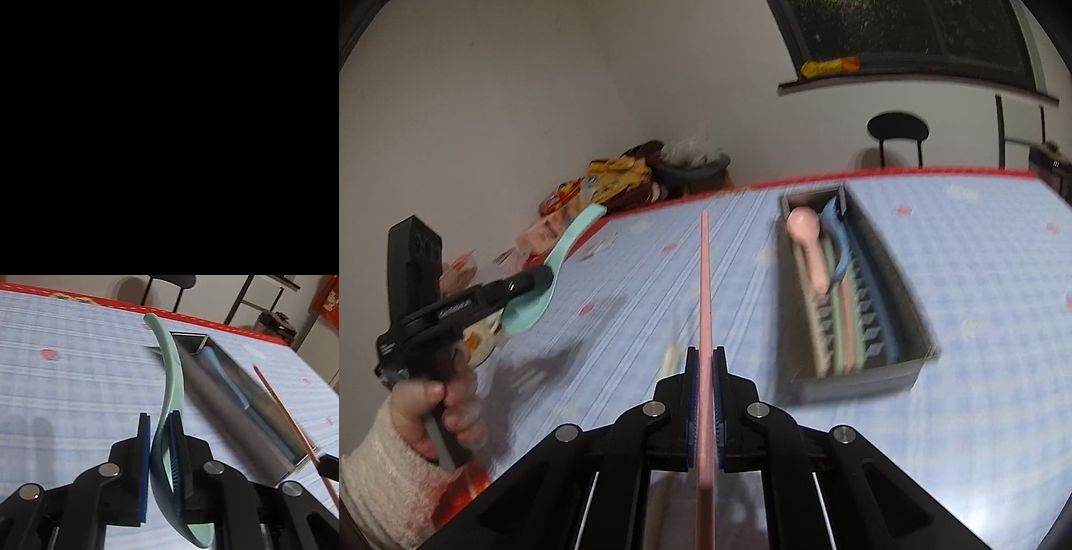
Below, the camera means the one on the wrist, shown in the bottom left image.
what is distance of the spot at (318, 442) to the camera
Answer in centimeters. Its depth is about 41 cm.
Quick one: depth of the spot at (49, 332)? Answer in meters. Close to 0.33 m.
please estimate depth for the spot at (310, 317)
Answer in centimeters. 187 cm or so.
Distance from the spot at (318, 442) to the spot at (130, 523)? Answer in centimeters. Roughly 44 cm in a straight line.
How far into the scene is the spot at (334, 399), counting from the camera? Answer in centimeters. Its depth is about 61 cm.
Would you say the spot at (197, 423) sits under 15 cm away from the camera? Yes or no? no
